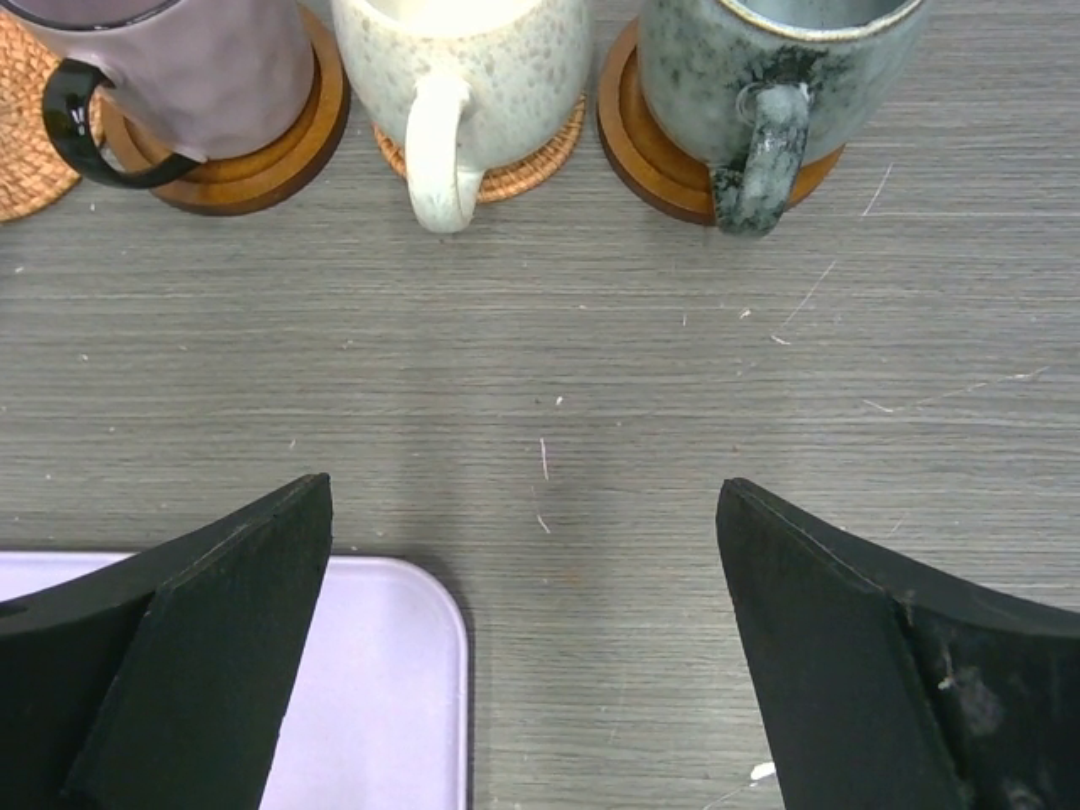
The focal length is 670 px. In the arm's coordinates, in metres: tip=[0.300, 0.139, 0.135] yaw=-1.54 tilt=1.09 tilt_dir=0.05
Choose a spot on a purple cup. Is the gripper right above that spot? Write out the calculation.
Purple cup: pixel (171, 58)
Going straight down, the gripper lands at: (541, 519)
Offset right in the picture ≈ -0.120 m
Offset up in the picture ≈ 0.150 m
Picture right, in the arm's axes = (cos(yaw), sin(yaw)) = (cos(-1.54), sin(-1.54)) = (0.031, -1.000)
Picture up, in the arm's axes = (-sin(yaw), cos(yaw)) = (1.000, 0.031)
Move = offset right × picture right + offset up × picture up = -0.120 × (0.031, -1.000) + 0.150 × (1.000, 0.031) = (0.146, 0.125) m
Target = tip + move = (0.300, 0.139) + (0.146, 0.125) = (0.446, 0.264) m
Length of the move = √(0.146² + 0.125²) = 0.192 m
Lined up (within 0.02 m)? 0.192 ≥ 0.02, so no
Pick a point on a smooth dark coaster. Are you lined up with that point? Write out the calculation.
Smooth dark coaster: pixel (255, 178)
Going straight down, the gripper lands at: (541, 519)
Offset right in the picture ≈ -0.123 m
Offset up in the picture ≈ 0.146 m
Picture right, in the arm's axes = (cos(yaw), sin(yaw)) = (cos(-1.54), sin(-1.54)) = (0.031, -1.000)
Picture up, in the arm's axes = (-sin(yaw), cos(yaw)) = (1.000, 0.031)
Move = offset right × picture right + offset up × picture up = -0.123 × (0.031, -1.000) + 0.146 × (1.000, 0.031) = (0.142, 0.128) m
Target = tip + move = (0.300, 0.139) + (0.142, 0.128) = (0.442, 0.267) m
Length of the move = √(0.142² + 0.128²) = 0.191 m
Lined up (within 0.02 m)? 0.191 ≥ 0.02, so no
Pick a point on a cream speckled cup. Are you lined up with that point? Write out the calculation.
Cream speckled cup: pixel (464, 51)
Going straight down, the gripper lands at: (541, 519)
Offset right in the picture ≈ -0.019 m
Offset up in the picture ≈ 0.139 m
Picture right, in the arm's axes = (cos(yaw), sin(yaw)) = (cos(-1.54), sin(-1.54)) = (0.031, -1.000)
Picture up, in the arm's axes = (-sin(yaw), cos(yaw)) = (1.000, 0.031)
Move = offset right × picture right + offset up × picture up = -0.019 × (0.031, -1.000) + 0.139 × (1.000, 0.031) = (0.138, 0.023) m
Target = tip + move = (0.300, 0.139) + (0.138, 0.023) = (0.438, 0.162) m
Length of the move = √(0.138² + 0.023²) = 0.140 m
Lined up (within 0.02 m)? 0.140 ≥ 0.02, so no
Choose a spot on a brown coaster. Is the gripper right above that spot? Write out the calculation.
Brown coaster: pixel (650, 161)
Going straight down, the gripper lands at: (541, 519)
Offset right in the picture ≈ 0.049 m
Offset up in the picture ≈ 0.149 m
Picture right, in the arm's axes = (cos(yaw), sin(yaw)) = (cos(-1.54), sin(-1.54)) = (0.031, -1.000)
Picture up, in the arm's axes = (-sin(yaw), cos(yaw)) = (1.000, 0.031)
Move = offset right × picture right + offset up × picture up = 0.049 × (0.031, -1.000) + 0.149 × (1.000, 0.031) = (0.151, -0.044) m
Target = tip + move = (0.300, 0.139) + (0.151, -0.044) = (0.451, 0.095) m
Length of the move = √(0.151² + (-0.044)²) = 0.157 m
Lined up (within 0.02 m)? 0.157 ≥ 0.02, so no
